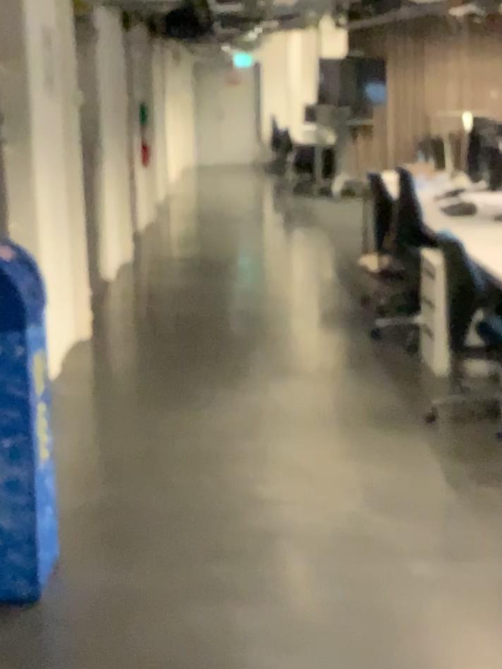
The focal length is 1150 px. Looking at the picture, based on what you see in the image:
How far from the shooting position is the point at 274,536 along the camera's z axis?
395 centimetres

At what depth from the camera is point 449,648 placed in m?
3.14

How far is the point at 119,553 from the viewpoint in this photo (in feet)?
12.6

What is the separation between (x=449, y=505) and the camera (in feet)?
13.9

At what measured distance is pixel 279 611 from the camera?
11.1ft

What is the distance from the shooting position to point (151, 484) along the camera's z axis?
14.7 ft
